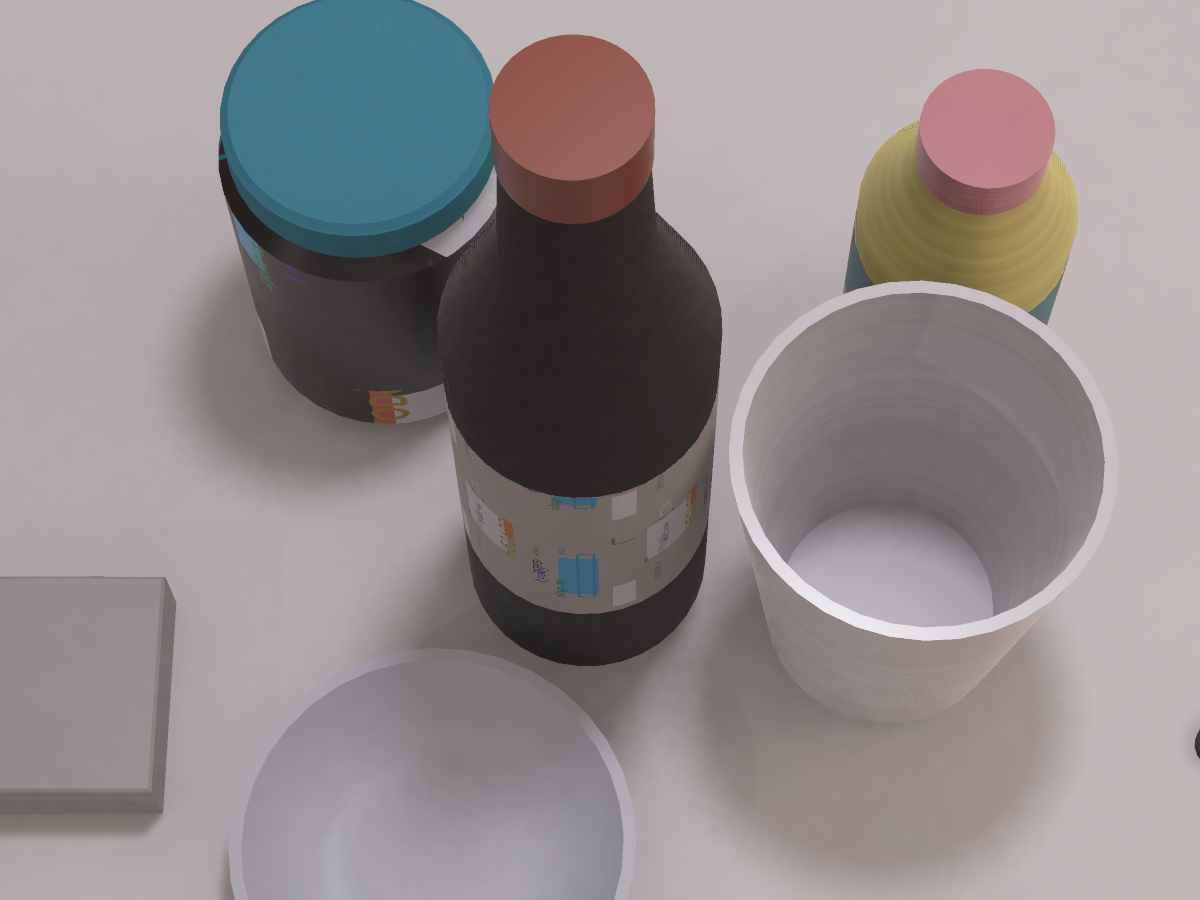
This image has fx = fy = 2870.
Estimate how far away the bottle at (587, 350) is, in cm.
59.2
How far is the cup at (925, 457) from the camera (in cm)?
69.3
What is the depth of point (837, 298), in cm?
64.5
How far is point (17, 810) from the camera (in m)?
0.703
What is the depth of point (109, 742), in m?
0.692
